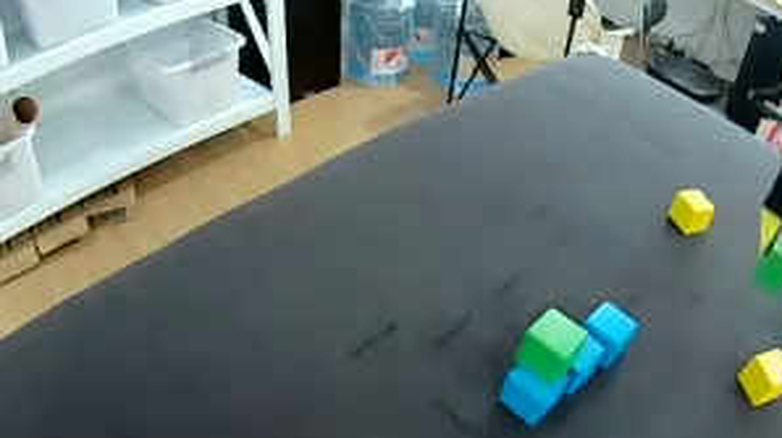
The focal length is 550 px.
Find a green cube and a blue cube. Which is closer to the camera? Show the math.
Green cube: at (557, 334), depth ~ 32.0 cm
Blue cube: at (610, 326), depth ~ 36.3 cm
Compare the depths: 32.0 < 36.3
Closer: green cube
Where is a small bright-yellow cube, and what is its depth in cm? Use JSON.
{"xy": [691, 208], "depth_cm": 46.7}
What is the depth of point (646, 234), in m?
0.479
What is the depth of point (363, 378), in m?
0.363
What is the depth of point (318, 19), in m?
1.811
